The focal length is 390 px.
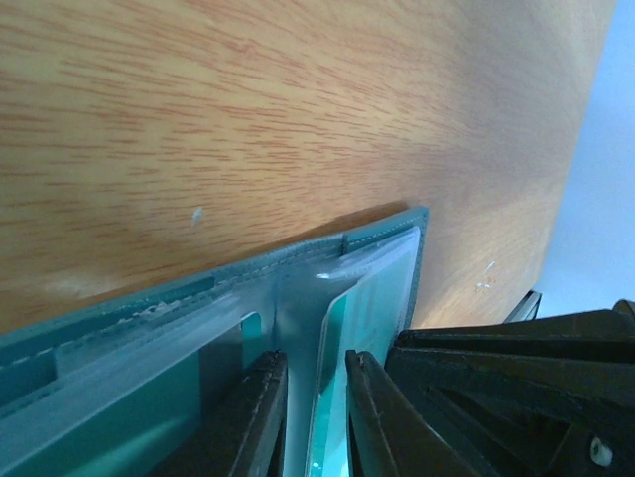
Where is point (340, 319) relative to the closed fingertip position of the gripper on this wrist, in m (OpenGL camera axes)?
(0.006, 0.013, -0.002)

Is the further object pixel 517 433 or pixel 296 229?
pixel 517 433

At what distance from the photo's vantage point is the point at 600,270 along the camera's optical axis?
580 millimetres

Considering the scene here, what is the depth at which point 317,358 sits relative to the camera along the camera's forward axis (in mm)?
94

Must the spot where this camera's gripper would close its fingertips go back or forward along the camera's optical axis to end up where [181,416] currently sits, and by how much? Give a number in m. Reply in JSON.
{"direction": "back", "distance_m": 0.025}

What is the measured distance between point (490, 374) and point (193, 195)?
0.100 meters

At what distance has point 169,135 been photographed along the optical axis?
0.218ft

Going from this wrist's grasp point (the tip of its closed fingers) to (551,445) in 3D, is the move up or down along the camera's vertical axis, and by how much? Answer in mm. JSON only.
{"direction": "down", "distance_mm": 37}

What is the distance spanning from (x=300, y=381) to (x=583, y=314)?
10.6 cm

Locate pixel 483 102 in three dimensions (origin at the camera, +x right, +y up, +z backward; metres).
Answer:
(0.084, 0.065, -0.190)

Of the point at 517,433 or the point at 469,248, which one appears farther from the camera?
the point at 469,248

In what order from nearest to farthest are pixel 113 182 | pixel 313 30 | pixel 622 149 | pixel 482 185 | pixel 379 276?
pixel 113 182 → pixel 313 30 → pixel 379 276 → pixel 482 185 → pixel 622 149

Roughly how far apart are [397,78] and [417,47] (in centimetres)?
1.5

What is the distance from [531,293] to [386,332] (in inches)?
23.08

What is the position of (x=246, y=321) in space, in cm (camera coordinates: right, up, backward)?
(-1.4, -1.8, -8.3)

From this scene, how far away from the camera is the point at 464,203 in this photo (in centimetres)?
20.5

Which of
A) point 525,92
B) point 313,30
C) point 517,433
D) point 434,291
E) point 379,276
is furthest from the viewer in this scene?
point 525,92

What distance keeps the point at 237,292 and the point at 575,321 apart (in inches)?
4.68

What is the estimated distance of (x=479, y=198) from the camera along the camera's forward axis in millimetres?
225

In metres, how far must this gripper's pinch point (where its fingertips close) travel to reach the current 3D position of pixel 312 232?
0.036

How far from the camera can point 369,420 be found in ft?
0.224

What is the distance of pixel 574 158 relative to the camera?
570 millimetres

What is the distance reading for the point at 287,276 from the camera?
9.6 centimetres

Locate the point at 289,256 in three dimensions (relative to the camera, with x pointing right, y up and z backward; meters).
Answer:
(-0.006, -0.005, -0.098)

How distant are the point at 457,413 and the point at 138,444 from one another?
0.359ft

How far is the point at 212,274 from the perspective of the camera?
0.080 m

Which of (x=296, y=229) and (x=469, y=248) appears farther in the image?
(x=469, y=248)
